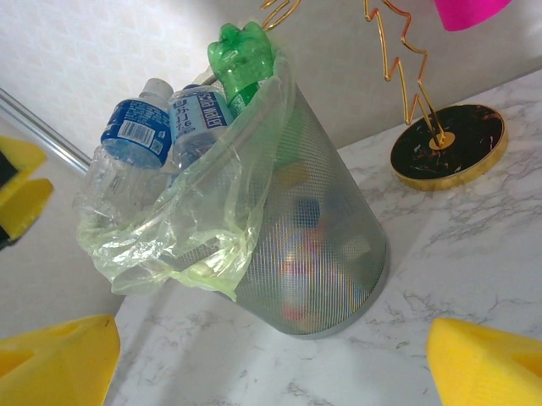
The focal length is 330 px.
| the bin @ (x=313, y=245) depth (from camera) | 31.9 cm |
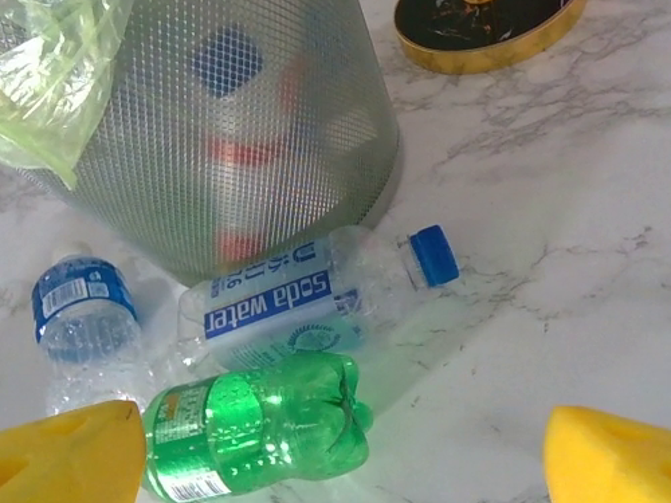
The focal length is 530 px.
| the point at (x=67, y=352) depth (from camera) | 34.9 cm |
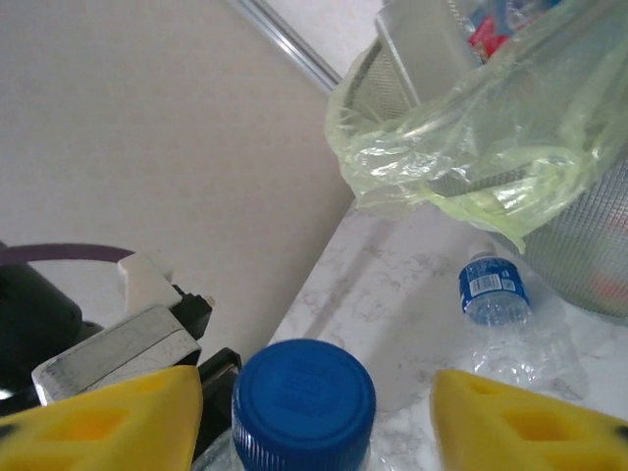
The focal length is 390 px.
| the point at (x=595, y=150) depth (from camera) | 17.6 cm |
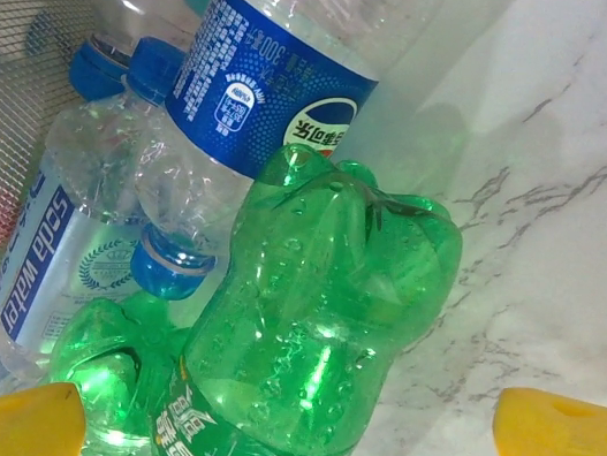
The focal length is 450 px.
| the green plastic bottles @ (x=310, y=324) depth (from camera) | 10.8 cm |
